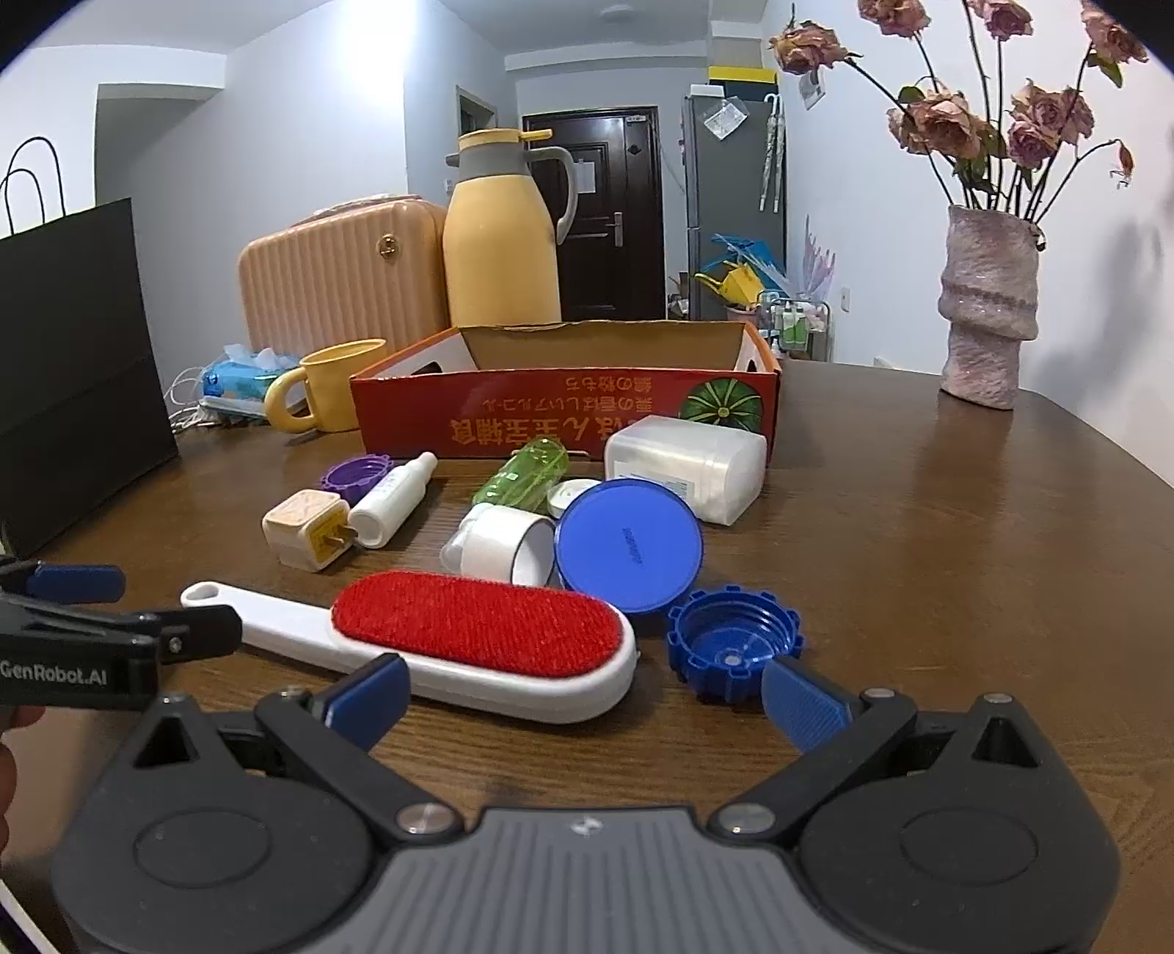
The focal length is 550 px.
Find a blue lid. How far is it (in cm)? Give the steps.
Position in the image: (629, 548)
Edge pixels: (563, 515), (697, 573)
Apparent span = √((697 − 563)² + (573 − 515)²) = 146 px
True span ≈ 6.5 cm
Distance = focal length × true span ÷ apparent span = 550 × 6.5 ÷ 146 = 24.5 cm
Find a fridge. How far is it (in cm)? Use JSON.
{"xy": [723, 170], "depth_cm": 247.8}
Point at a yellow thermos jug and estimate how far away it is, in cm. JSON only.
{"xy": [503, 240], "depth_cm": 55.7}
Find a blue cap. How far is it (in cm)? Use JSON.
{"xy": [723, 637], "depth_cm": 21.4}
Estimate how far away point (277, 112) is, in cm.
209.8
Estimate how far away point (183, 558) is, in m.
0.312
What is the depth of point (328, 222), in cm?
54.6
